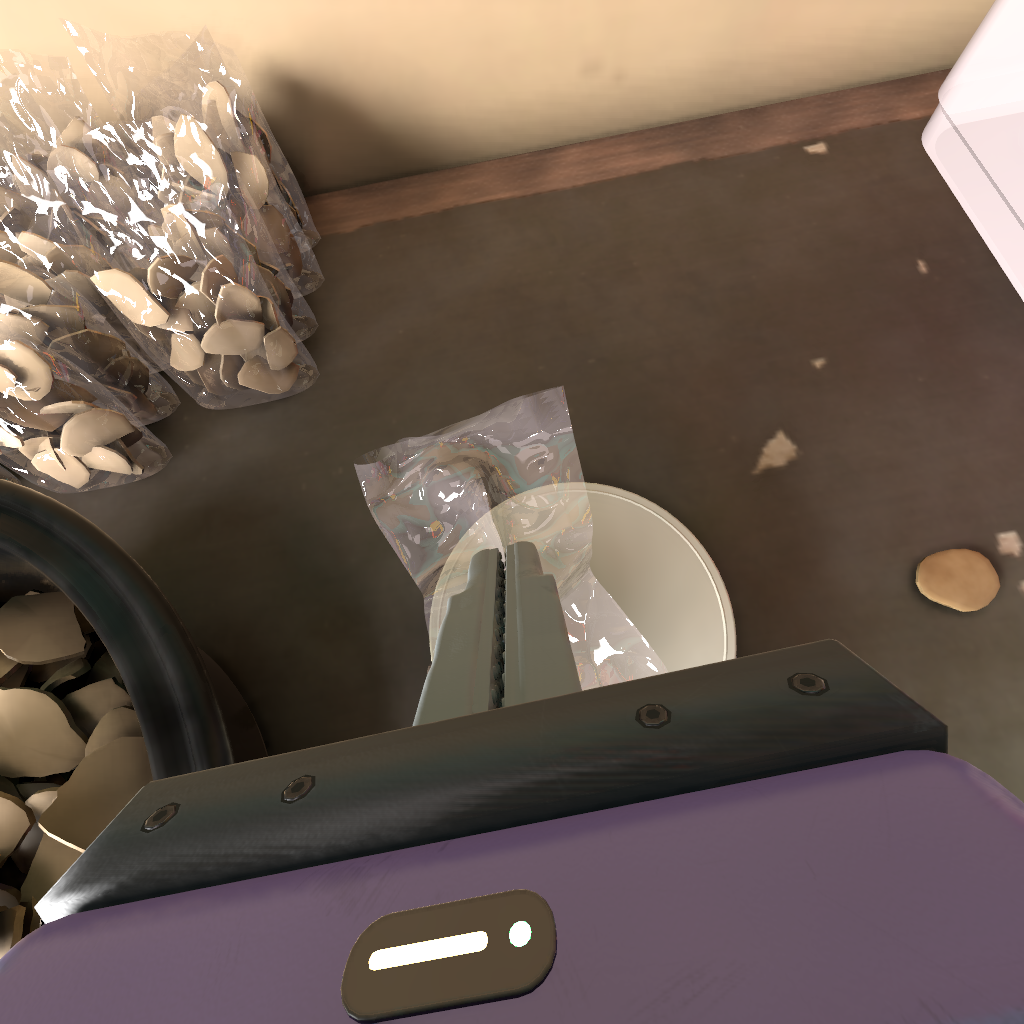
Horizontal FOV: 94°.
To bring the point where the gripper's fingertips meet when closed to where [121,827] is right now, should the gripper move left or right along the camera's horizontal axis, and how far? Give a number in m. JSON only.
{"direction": "left", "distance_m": 0.055}

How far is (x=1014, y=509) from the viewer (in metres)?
0.264

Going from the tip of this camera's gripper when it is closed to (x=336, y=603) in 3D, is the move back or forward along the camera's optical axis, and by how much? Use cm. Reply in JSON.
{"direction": "forward", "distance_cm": 9.2}

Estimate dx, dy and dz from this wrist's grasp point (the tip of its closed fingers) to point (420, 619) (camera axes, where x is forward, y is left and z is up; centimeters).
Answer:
(8.6, 5.1, -3.7)

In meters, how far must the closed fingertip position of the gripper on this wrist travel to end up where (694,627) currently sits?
0.098

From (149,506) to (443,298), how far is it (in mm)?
242

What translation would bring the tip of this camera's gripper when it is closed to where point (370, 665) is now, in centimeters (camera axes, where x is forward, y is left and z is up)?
(8.0, 7.8, -6.2)

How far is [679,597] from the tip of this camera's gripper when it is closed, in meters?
0.092

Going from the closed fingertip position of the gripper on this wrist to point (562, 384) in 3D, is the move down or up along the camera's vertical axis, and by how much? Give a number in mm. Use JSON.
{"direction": "up", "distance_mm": 108}

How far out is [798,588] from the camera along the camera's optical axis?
0.260 metres

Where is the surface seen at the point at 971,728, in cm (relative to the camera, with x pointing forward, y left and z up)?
(23.3, -22.7, -10.7)

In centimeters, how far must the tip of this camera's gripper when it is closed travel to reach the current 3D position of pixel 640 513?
8.9

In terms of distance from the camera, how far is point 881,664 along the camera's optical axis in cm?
24.5

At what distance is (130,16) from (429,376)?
10.35 inches

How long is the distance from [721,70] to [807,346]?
231 millimetres

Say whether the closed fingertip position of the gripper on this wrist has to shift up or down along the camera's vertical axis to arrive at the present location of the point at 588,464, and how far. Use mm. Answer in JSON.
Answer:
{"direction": "up", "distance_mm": 54}

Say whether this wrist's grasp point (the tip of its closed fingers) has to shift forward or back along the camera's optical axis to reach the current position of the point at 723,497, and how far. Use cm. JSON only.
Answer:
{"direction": "forward", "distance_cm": 9.5}

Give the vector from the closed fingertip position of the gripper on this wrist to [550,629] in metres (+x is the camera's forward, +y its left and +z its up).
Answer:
(-0.072, -0.010, -0.004)

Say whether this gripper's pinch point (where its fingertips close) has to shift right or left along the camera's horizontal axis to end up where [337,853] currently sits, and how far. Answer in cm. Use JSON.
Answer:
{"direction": "left", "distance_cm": 2.0}

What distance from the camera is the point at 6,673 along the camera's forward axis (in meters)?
0.192
